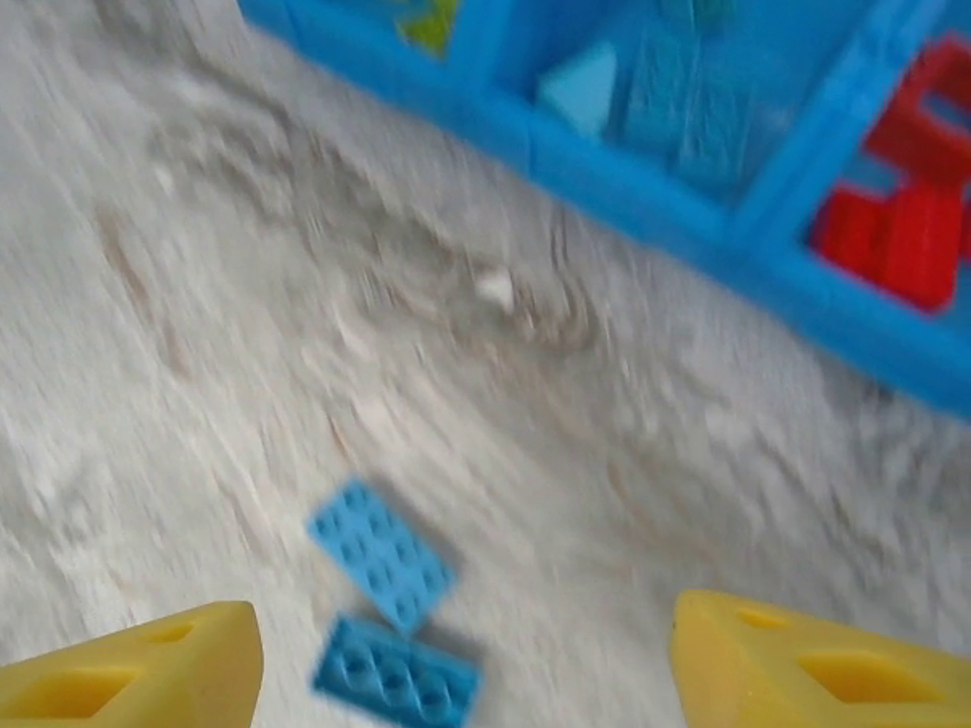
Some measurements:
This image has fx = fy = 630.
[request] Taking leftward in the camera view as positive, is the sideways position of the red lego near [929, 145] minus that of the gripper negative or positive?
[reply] negative
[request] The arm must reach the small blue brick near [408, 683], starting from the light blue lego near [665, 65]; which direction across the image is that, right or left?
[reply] left
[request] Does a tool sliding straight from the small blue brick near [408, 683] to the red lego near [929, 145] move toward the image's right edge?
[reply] yes
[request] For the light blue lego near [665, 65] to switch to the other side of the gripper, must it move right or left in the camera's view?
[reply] left
